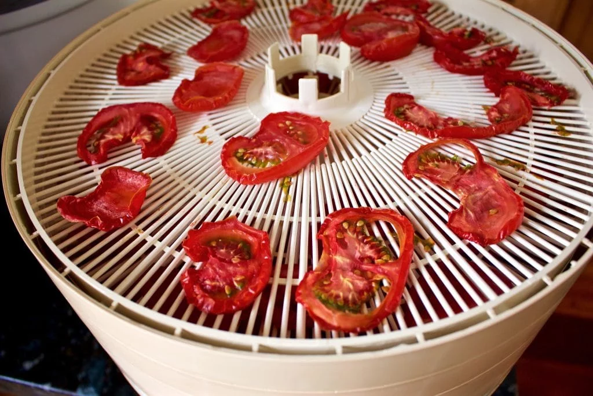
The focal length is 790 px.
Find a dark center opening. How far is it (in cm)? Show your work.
Location: (322, 83)
Edge pixels: (276, 83), (340, 83)
Size in pixels = 340 - 276 = 64 px
True size ≈ 4.0 cm
Depth = focal length × true size / size in pixels = 790 × 4.0 / 64 = 49.4 cm
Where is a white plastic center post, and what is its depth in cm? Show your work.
Location: (308, 87)
Edge pixels: (255, 79), (371, 93)
Size in pixels = √((371 - 255)² + (93 - 79)²) = 117 px
True size ≈ 6.7 cm
Depth = focal length × true size / size in pixels = 790 × 6.7 / 117 = 45.2 cm
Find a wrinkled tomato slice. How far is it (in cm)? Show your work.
Location: (356, 271)
Edge pixels: (325, 329), (387, 209)
Size in pixels = √((387 - 325)² + (329 - 209)²) = 135 px
True size ≈ 6.3 cm
Depth = focal length × true size / size in pixels = 790 × 6.3 / 135 = 36.9 cm
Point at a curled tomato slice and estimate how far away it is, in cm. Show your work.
Location: (458, 128)
Edge pixels: (387, 117), (533, 114)
Size in pixels = √((533 - 387)² + (117 - 114)²) = 146 px
True size ≈ 8.1 cm
Depth = focal length × true size / size in pixels = 790 × 8.1 / 146 = 43.8 cm
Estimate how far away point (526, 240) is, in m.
0.38
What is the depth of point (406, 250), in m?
0.37
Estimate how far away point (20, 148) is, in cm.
42.4
